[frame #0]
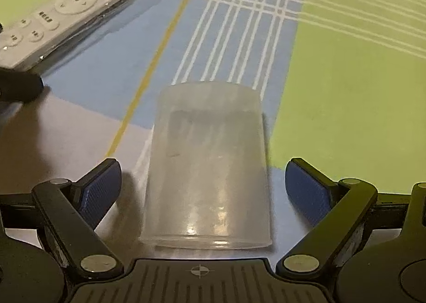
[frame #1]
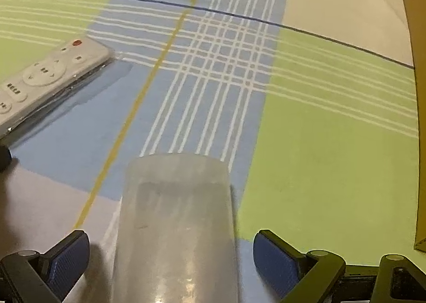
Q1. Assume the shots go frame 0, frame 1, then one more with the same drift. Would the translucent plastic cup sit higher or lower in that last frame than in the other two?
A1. Lower.

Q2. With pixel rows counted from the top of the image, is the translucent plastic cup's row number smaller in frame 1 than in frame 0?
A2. No.

